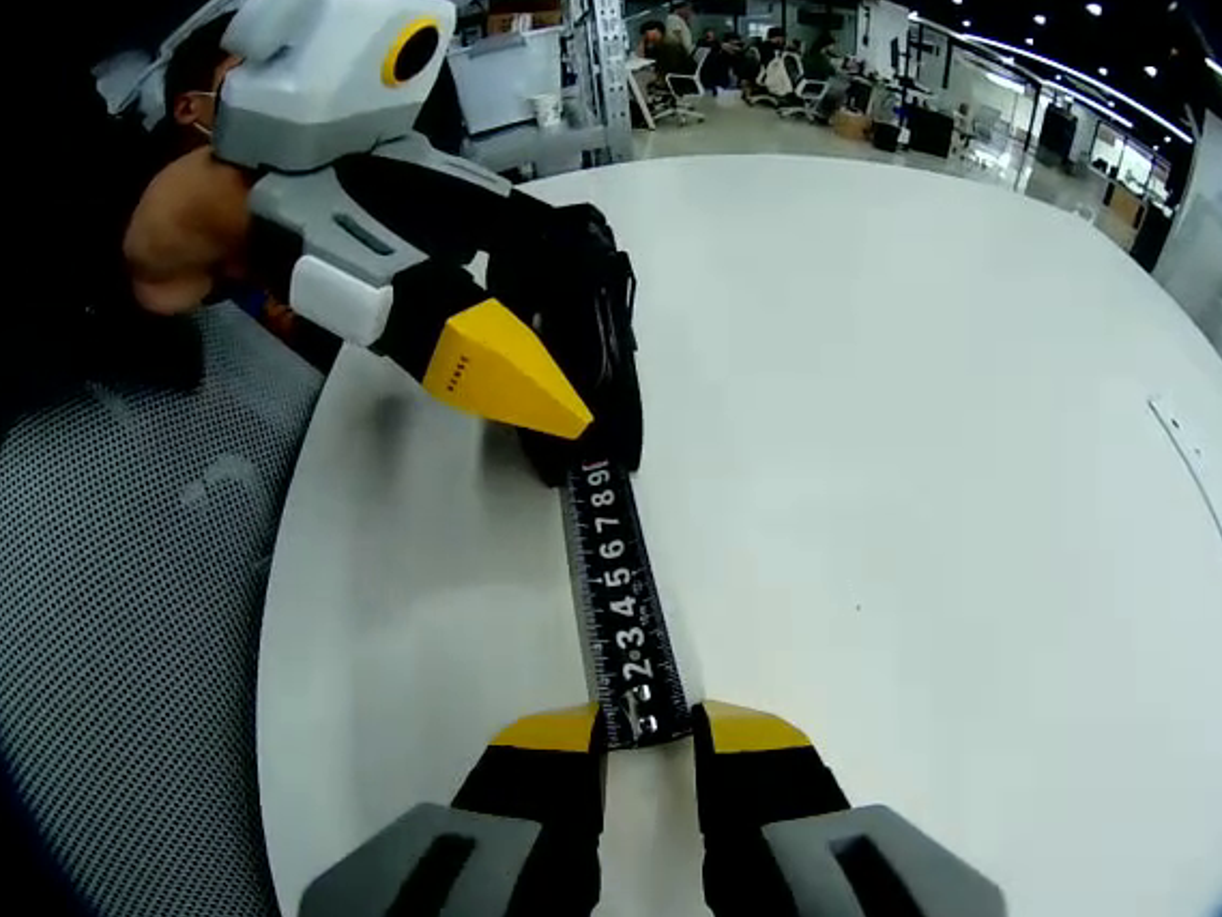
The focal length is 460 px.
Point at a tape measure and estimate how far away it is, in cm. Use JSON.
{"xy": [643, 699], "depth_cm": 11.1}
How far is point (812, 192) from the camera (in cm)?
33.9
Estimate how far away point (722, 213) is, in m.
0.305
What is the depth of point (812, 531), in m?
0.152
